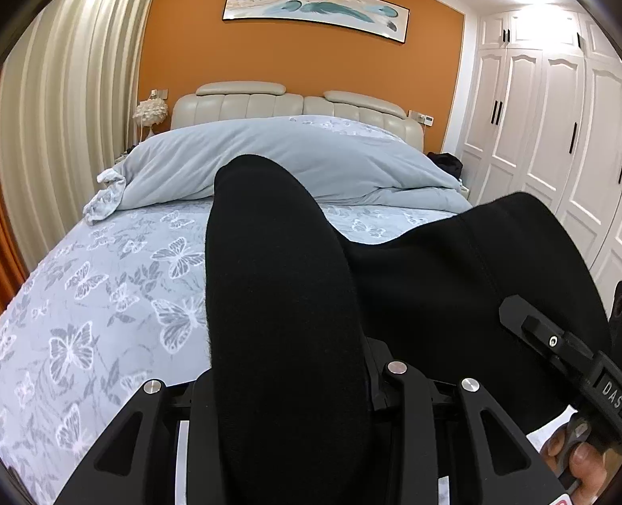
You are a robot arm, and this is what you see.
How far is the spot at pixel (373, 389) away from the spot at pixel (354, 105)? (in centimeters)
roughly 179.4 cm
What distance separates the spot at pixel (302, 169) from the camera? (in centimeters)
roughly 76.2 cm
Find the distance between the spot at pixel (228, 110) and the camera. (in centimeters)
roughly 135.7 cm
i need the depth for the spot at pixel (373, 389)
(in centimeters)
roughly 6.9 cm
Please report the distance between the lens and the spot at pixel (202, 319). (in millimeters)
roughly 384 mm
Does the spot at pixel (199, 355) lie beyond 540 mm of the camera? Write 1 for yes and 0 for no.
0
